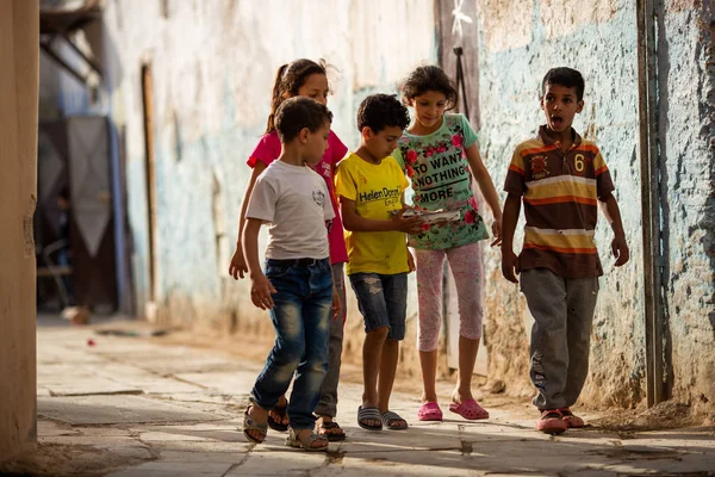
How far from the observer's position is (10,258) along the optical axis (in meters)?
8.17

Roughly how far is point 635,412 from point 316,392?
1773mm

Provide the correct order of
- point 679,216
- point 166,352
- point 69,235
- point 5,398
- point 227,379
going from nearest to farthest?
1. point 5,398
2. point 679,216
3. point 227,379
4. point 166,352
5. point 69,235

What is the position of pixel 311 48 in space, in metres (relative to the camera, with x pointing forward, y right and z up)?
(17.28, -0.33, 1.38)

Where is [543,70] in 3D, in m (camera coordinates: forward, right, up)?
(11.47, 0.90, 0.81)

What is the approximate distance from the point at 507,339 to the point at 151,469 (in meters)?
4.45

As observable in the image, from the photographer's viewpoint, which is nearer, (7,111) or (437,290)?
(7,111)

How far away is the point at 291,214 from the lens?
881 cm

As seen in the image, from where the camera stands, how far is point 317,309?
29.1ft

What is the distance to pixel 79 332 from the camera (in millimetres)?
24974

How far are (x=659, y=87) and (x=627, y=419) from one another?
54.8 inches

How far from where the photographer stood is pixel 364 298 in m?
9.76

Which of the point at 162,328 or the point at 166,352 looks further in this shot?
the point at 162,328

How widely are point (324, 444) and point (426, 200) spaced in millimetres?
1909

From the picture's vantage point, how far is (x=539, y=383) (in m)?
9.62

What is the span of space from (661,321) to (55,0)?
27.0 m

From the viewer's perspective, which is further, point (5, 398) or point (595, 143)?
point (595, 143)

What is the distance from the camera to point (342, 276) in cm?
969

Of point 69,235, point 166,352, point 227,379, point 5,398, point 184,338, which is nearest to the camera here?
point 5,398

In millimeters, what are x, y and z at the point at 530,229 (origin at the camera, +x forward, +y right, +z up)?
(9651, 704, 36)

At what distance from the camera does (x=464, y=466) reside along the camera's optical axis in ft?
26.5

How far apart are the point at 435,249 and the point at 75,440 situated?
1996mm

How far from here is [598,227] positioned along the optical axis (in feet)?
35.4
